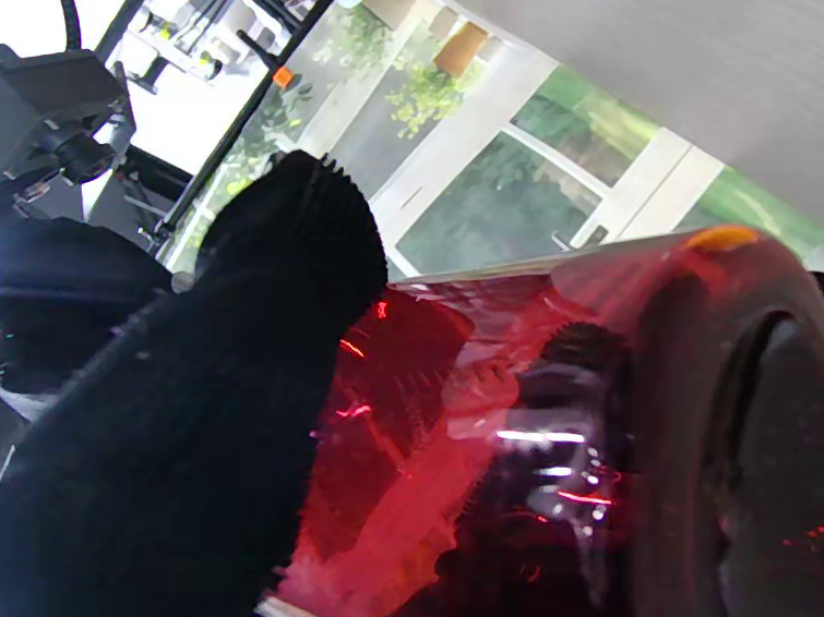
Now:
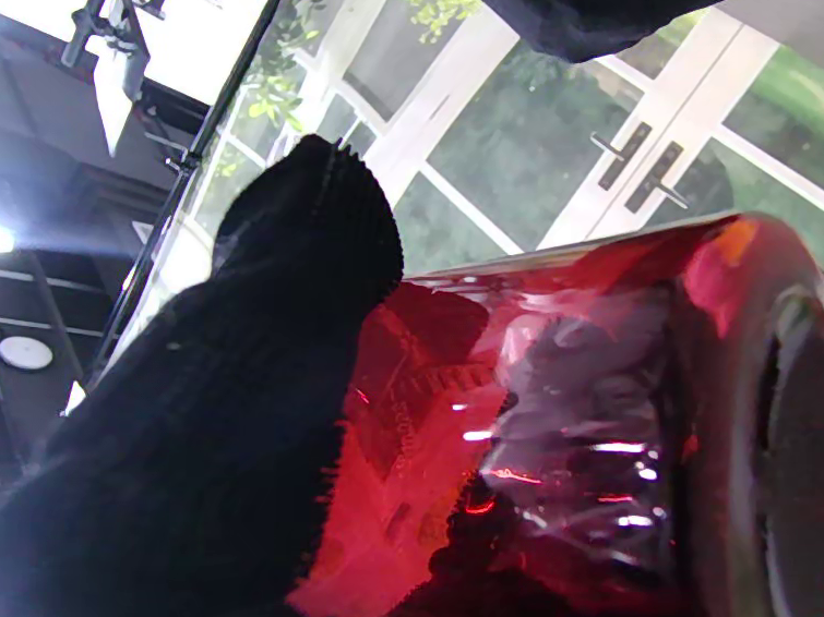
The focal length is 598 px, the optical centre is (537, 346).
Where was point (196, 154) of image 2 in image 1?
[170, 225]
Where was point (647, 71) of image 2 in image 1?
[605, 179]
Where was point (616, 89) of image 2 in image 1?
[576, 194]
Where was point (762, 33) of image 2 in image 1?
[709, 154]
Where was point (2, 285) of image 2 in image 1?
out of view
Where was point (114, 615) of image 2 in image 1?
on the gripper
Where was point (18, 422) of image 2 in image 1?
out of view
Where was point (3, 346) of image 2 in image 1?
out of view
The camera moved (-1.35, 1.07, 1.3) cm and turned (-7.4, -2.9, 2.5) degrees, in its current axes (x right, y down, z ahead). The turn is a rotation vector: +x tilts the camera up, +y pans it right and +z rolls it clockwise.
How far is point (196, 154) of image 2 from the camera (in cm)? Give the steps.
Match in image 1: (170, 225)
Lens distortion: small
Without the rotation = (170, 225) rotated by (7.4, 2.9, -2.5) degrees = (193, 163)
Parallax in y = 163 - 154 = 9 px, too small to triangulate
Depth by eye ≈ 105.5 cm
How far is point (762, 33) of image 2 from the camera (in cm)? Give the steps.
Match in image 1: (709, 154)
Lens distortion: small
Without the rotation = (709, 154) rotated by (7.4, 2.9, -2.5) degrees = (742, 52)
Parallax in x = 742 - 762 = -20 px
Pixels from centre = 742 - 537 = 205 px
Depth = (focal length × move right - pixels from centre × move ahead) / parallax = (598 × (-1.35) - 205 × 1.3) / (-20) = (-807.3 - 266.5) / (-20) = -1073.8 / (-20) = 53.7 cm
